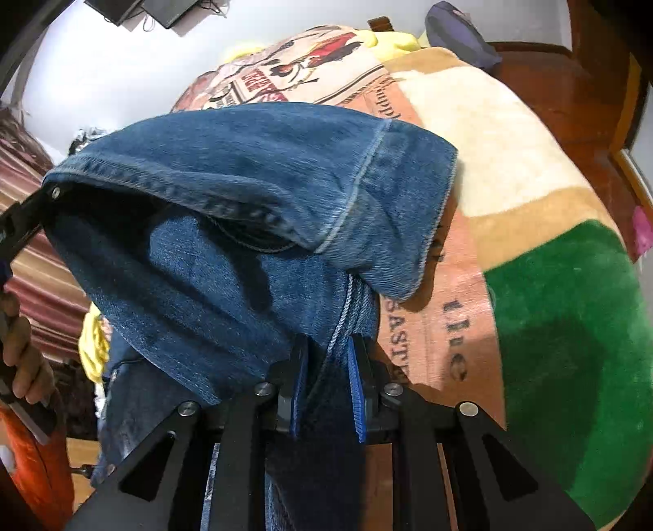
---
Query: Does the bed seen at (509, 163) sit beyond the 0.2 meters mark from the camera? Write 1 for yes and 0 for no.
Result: 0
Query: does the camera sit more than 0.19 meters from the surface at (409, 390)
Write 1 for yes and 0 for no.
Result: 0
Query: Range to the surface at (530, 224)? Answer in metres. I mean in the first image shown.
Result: 0.100 meters
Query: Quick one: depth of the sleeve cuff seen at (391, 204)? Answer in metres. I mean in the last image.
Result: 0.103 meters
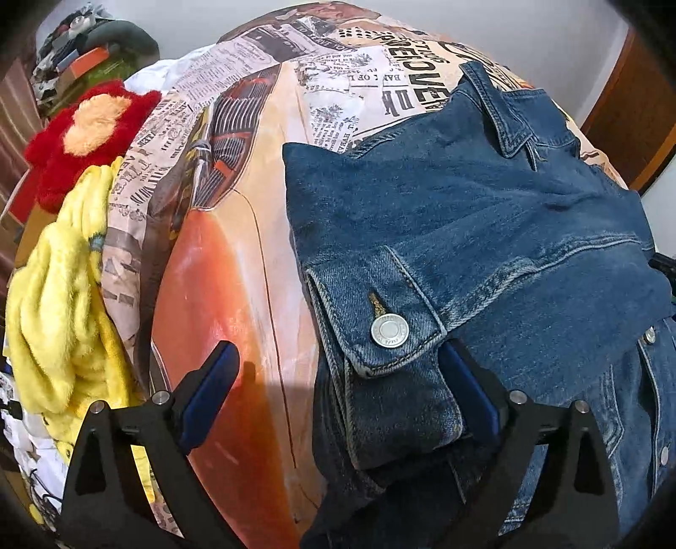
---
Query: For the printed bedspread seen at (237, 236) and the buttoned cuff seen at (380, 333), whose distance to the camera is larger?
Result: The printed bedspread
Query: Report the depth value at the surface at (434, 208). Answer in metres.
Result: 0.155 meters
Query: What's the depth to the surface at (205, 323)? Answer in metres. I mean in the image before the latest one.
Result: 0.110 meters
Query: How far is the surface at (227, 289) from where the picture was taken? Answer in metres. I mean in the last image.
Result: 0.161 meters
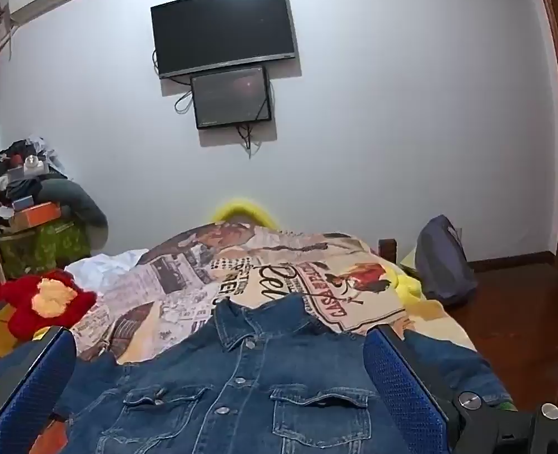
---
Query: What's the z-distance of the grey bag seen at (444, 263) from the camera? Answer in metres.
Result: 1.629 meters
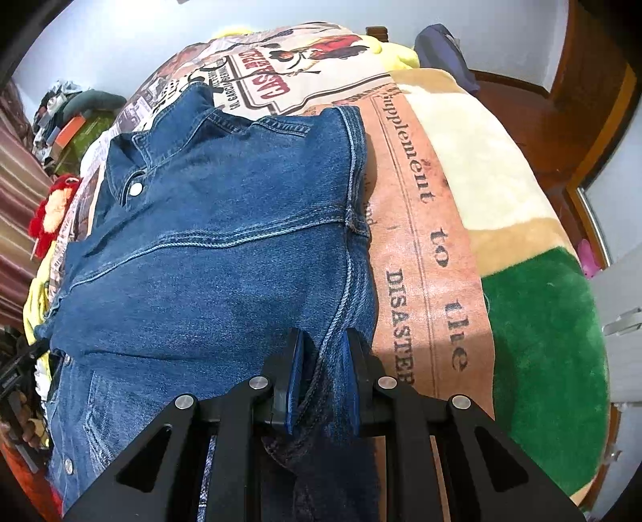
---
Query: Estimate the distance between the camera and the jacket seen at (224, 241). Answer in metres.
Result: 0.139 meters
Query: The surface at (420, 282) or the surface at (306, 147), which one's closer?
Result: The surface at (420, 282)
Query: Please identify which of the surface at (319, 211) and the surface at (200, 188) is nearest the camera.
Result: The surface at (319, 211)
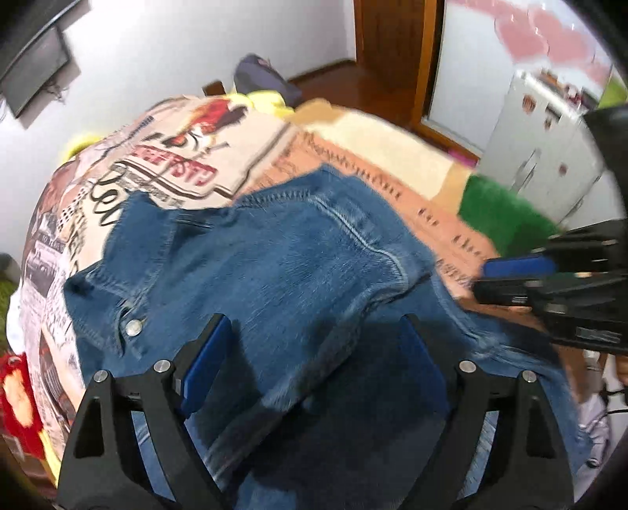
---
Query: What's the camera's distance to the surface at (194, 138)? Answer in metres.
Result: 0.331 meters
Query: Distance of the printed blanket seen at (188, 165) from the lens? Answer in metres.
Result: 0.296 meters
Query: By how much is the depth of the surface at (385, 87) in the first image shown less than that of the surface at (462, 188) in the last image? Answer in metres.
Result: 0.041 meters
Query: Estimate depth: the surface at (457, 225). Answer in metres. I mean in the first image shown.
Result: 0.118 meters
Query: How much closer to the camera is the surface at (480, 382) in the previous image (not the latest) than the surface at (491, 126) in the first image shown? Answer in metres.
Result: 0.031 meters
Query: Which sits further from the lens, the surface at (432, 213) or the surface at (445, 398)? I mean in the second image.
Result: The surface at (432, 213)
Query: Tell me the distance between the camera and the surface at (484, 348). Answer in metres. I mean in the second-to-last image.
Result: 0.105 meters
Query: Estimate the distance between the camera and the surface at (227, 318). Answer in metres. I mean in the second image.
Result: 0.153 meters
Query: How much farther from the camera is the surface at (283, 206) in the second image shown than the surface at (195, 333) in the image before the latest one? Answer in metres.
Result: 0.089 meters
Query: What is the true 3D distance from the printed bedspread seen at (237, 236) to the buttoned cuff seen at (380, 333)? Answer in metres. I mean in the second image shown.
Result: 0.129 meters
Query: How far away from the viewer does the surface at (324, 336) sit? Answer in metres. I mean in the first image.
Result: 0.116 meters
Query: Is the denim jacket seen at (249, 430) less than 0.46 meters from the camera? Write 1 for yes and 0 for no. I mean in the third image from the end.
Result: 1
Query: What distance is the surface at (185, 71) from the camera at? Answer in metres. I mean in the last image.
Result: 0.918 meters
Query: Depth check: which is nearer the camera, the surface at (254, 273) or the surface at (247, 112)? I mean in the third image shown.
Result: The surface at (254, 273)
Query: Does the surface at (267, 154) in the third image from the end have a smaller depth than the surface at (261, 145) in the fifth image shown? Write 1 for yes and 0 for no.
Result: 0
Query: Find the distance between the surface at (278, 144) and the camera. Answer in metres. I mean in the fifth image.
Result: 0.296 meters
